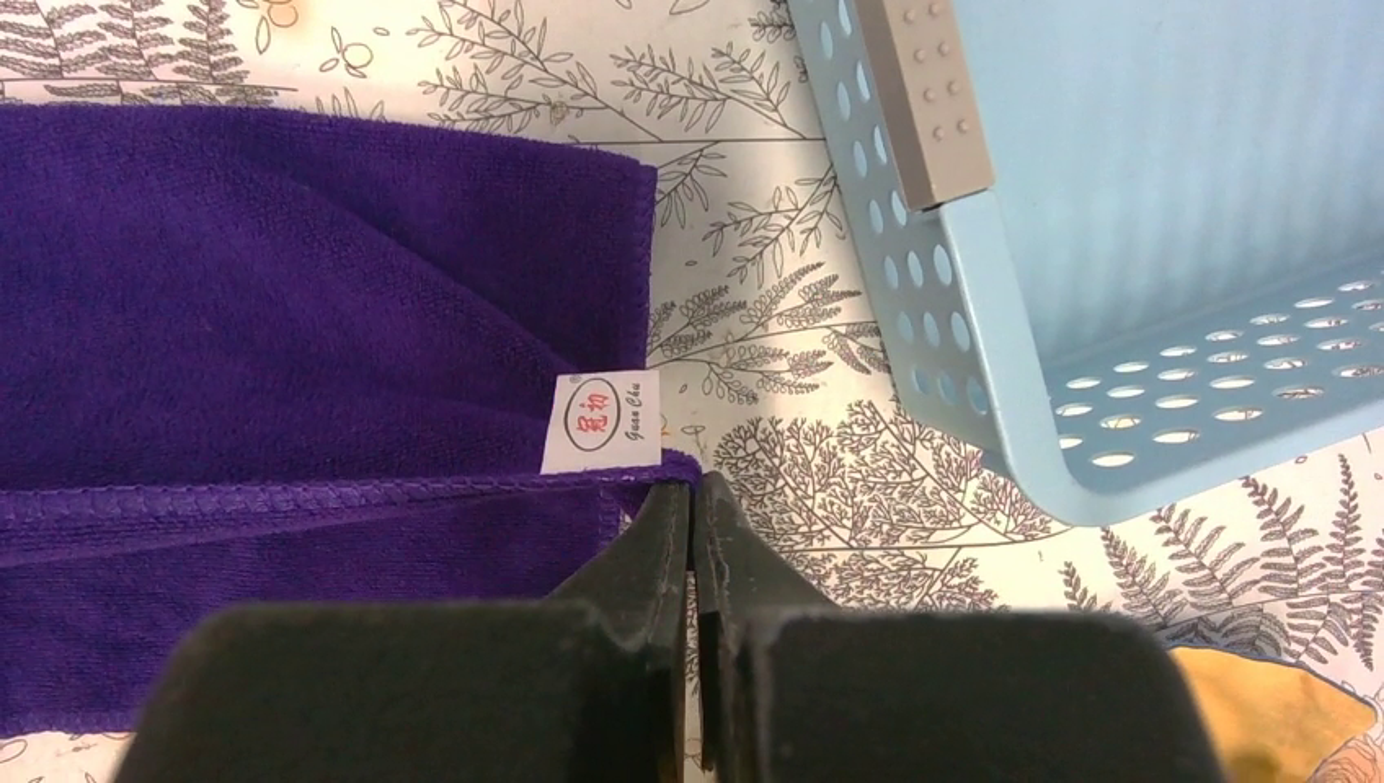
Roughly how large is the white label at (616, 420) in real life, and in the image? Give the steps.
Actual size: about 2.3 cm
Endpoints: (549, 424), (660, 418)
Size in pixels = sqrt((660 - 549)^2 + (424 - 418)^2) = 111 px
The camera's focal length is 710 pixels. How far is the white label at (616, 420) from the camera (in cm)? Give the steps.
Distance from the camera = focal length * actual size / size in pixels = 710 * 2.3 / 111 = 14.7 cm
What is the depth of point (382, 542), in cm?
18.1
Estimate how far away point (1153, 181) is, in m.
0.211
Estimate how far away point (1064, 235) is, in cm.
20.9
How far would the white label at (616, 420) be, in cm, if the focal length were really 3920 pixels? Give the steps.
Distance from the camera = focal length * actual size / size in pixels = 3920 * 2.3 / 111 = 81.2 cm
